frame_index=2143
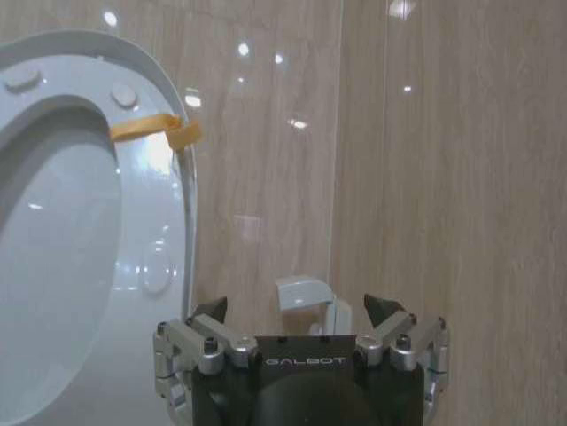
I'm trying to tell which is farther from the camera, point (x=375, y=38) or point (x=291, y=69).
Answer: point (x=291, y=69)
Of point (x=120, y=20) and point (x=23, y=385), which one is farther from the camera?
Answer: point (x=120, y=20)
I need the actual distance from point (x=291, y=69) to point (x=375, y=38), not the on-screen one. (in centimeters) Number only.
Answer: 28.6
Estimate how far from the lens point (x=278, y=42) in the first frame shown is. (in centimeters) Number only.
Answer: 82.6
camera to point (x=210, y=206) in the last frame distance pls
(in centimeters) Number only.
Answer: 72.5
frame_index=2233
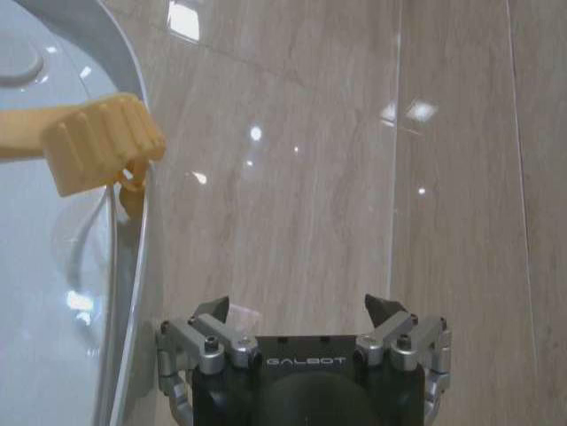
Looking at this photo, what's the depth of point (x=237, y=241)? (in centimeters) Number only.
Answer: 65.6
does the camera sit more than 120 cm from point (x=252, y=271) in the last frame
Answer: No
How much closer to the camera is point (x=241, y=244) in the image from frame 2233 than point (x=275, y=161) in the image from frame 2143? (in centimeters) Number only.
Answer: 12.4
